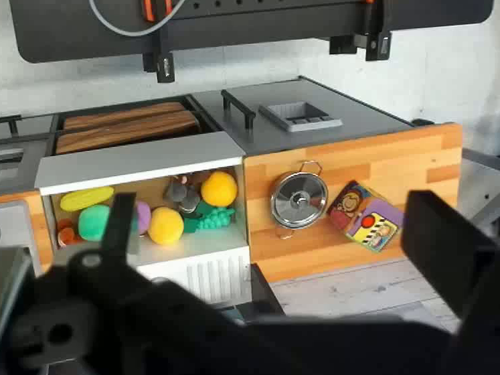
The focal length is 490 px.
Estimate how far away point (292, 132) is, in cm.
90.0
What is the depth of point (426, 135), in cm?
84.9
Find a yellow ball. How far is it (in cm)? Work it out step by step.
Position in the image: (219, 185)
Opposite edges: (212, 204), (227, 173)
Size in pixels = sqrt((227 - 212)^2 + (204 - 173)^2) = 34 px
True size: about 6.2 cm
Distance from the camera = focal length * true size / size in pixels = 490 * 6.2 / 34 = 89.4 cm
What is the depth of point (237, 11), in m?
0.703
